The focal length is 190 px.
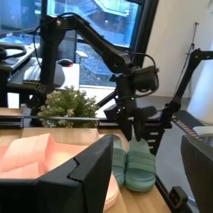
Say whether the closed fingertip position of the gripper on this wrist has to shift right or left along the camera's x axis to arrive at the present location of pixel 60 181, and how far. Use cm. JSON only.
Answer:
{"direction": "left", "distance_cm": 3.5}

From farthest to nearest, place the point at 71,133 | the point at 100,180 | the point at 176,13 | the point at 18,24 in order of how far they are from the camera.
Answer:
the point at 176,13 > the point at 18,24 > the point at 71,133 > the point at 100,180

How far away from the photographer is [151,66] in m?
0.581

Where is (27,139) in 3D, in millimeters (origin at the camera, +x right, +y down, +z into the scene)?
(-155, 65, 396)

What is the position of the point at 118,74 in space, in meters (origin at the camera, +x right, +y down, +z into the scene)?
(0.038, -0.100, 0.611)

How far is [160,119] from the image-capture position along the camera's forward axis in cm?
98.7

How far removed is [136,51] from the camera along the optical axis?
0.751 m

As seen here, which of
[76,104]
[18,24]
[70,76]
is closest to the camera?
[76,104]

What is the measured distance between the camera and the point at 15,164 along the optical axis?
1.096 feet

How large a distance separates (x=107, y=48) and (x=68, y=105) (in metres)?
0.214

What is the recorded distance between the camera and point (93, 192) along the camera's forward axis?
71 mm

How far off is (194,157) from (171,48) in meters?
3.560

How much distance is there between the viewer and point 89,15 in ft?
10.812

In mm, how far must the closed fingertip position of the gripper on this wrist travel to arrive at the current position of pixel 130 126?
543

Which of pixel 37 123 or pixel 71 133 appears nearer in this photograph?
pixel 71 133

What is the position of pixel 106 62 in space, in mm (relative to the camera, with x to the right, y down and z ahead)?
(1, -138, 603)

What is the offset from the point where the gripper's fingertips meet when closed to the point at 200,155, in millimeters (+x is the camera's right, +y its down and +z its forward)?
(16, 0, -34)

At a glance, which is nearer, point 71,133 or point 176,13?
point 71,133

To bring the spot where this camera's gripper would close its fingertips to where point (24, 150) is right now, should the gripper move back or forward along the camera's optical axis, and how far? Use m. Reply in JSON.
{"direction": "forward", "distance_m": 0.252}

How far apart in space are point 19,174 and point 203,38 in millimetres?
3816

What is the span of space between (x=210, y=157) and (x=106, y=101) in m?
0.759

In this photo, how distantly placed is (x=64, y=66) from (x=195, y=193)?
1.419 metres

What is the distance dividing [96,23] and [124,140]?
9.939ft

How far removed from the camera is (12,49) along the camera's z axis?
112.5 centimetres

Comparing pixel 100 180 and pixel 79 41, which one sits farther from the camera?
pixel 79 41

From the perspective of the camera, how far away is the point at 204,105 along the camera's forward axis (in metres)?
3.333

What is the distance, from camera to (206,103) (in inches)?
130.10
